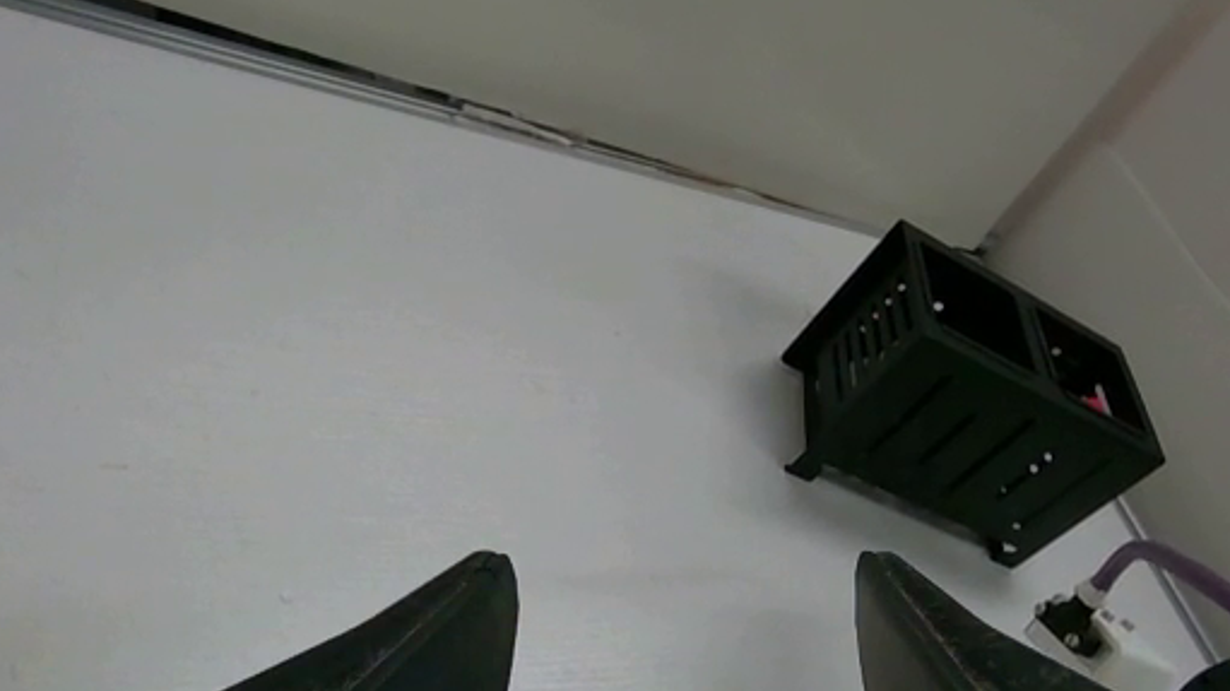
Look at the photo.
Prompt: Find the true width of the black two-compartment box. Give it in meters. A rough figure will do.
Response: 0.15 m

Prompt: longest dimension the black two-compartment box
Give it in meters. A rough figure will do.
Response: 0.22 m

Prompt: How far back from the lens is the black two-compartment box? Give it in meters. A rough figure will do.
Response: 0.52 m

